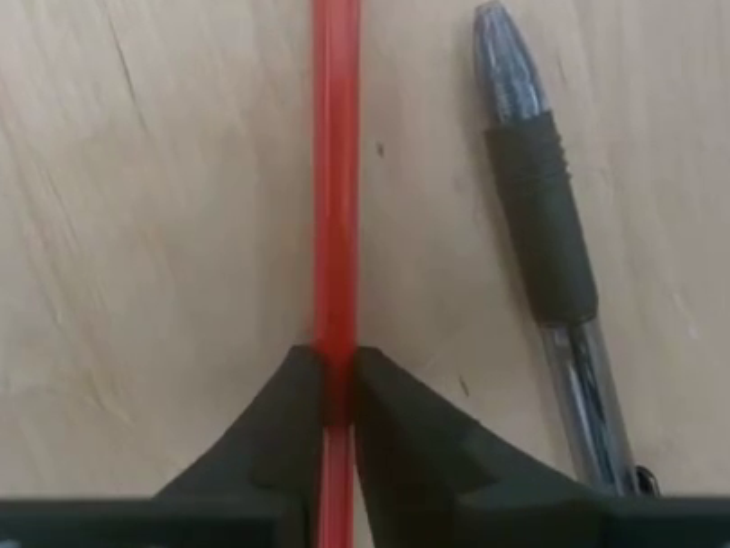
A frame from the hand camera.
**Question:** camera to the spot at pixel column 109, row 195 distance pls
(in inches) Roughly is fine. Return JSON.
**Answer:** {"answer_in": 3}

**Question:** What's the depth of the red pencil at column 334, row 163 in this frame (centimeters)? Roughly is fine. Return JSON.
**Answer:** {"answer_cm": 9}

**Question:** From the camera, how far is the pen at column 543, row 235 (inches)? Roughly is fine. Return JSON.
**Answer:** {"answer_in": 4}

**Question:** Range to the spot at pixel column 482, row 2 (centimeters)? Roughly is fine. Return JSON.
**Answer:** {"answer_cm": 9}

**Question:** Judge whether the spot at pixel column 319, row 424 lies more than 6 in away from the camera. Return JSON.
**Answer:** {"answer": false}

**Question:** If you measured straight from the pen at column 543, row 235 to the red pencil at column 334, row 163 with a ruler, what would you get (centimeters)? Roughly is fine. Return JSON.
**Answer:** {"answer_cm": 3}

